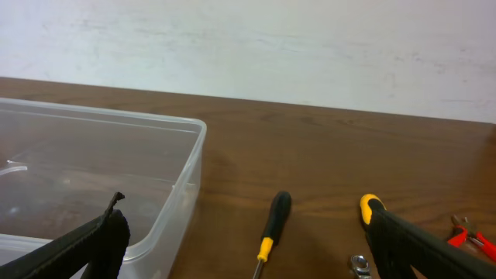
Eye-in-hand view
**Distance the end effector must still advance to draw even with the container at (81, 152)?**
240 millimetres

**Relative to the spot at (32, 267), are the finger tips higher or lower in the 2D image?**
higher

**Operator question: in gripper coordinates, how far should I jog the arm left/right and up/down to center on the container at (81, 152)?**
234 millimetres left and 94 millimetres down

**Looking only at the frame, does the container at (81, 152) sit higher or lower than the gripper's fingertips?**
higher

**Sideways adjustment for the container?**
234 millimetres left

